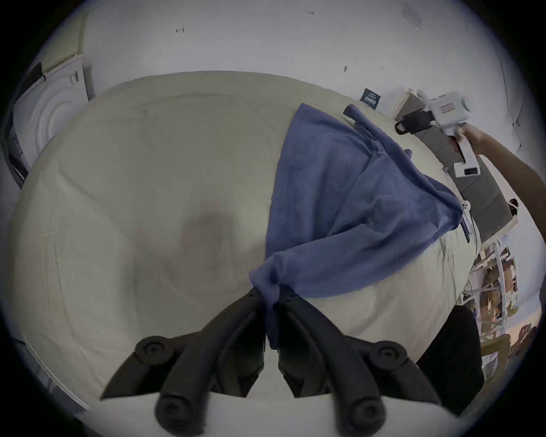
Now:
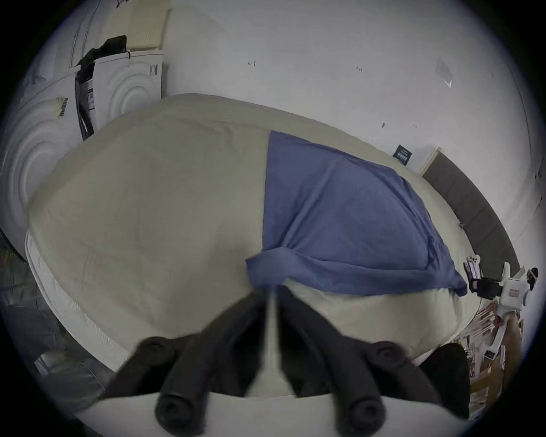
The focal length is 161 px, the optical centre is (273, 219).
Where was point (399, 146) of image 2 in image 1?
[366, 90]
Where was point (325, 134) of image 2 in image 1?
[278, 86]
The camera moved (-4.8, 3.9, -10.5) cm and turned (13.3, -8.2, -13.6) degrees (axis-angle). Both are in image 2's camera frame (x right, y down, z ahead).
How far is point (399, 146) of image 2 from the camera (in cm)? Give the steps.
Same point in image 1: (366, 90)
Lens distortion: too large to triangulate
Depth ~ 92.8 cm
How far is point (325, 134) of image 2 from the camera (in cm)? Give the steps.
Same point in image 1: (278, 86)
Lens distortion: too large to triangulate
Depth ~ 65.4 cm
